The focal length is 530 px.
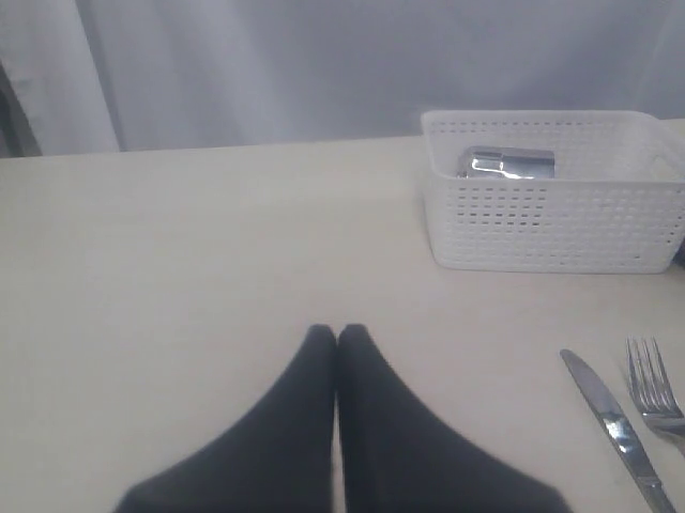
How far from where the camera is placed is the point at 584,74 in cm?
77.1

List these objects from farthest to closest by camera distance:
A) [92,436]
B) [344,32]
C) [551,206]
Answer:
[344,32] → [551,206] → [92,436]

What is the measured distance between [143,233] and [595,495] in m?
0.424

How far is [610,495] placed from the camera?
27.6 centimetres

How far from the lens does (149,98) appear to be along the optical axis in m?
0.735

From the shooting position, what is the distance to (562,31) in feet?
2.404

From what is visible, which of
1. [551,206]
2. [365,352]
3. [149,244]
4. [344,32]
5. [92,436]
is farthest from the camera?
[344,32]

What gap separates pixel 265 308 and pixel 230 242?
10.7 centimetres

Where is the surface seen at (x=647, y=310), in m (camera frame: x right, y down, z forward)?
(0.231, 0.059, 0.402)

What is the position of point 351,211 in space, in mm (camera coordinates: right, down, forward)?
(11, -22, 539)

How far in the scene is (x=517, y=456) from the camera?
11.78 inches

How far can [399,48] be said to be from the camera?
0.728 metres

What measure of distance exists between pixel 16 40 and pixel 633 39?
82.3 cm

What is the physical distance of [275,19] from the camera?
0.691 metres

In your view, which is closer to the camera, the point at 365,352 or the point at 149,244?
the point at 365,352

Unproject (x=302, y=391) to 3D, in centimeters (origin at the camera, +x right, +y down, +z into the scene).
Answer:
(-0.6, 2.6, 8.5)

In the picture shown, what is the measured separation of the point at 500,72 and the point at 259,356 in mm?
577

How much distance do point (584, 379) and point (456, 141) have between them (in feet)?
0.940

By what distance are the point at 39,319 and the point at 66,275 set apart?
5.6 centimetres

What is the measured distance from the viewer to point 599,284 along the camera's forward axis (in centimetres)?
42.9

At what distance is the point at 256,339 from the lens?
0.387m

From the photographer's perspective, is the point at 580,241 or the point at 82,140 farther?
the point at 82,140
